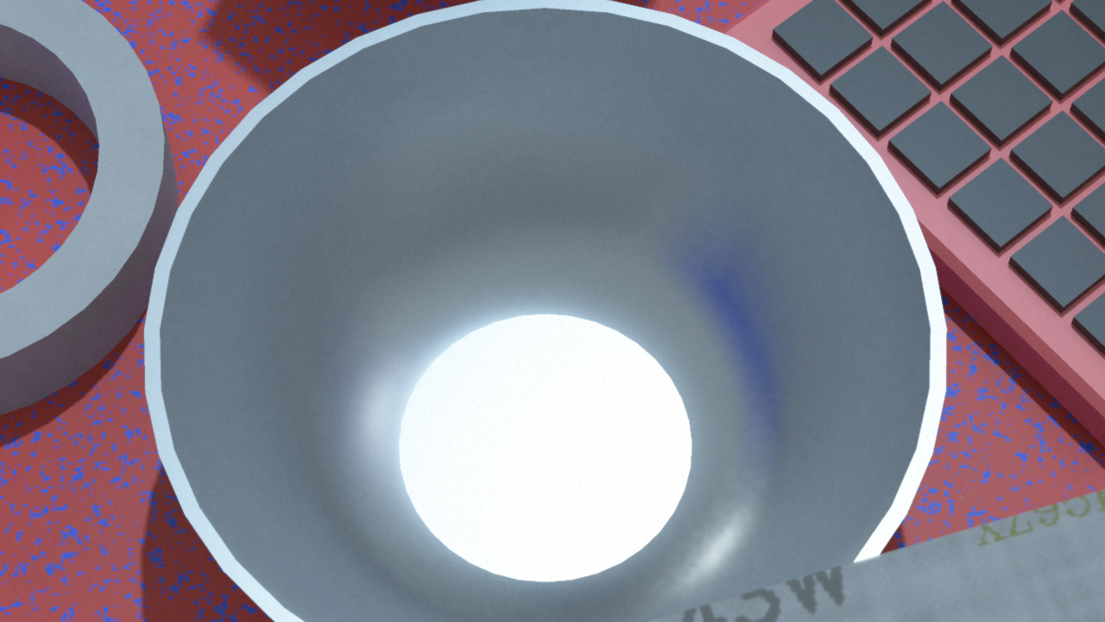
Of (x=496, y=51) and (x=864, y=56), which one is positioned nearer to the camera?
(x=496, y=51)

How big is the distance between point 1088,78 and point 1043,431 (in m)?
0.083

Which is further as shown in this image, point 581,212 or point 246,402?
point 581,212

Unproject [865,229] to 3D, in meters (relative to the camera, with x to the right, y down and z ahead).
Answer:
(0.064, -0.017, 0.507)

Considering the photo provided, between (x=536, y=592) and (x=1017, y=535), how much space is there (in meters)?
0.235

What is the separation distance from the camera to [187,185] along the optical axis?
564mm

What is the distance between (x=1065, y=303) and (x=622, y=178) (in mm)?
98

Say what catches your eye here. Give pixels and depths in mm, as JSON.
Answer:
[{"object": "bowl", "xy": [541, 326], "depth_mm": 543}]

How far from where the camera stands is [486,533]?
52.1 cm

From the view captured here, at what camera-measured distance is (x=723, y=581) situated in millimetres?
506

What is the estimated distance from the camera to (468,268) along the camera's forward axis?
54.5 centimetres

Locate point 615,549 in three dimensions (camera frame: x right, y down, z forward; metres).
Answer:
(0.013, 0.049, 0.519)

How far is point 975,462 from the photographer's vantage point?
0.533 metres

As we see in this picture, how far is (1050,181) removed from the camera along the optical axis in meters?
0.545

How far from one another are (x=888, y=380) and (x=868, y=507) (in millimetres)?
29

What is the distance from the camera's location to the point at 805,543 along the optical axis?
49.8cm

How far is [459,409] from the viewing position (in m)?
0.534
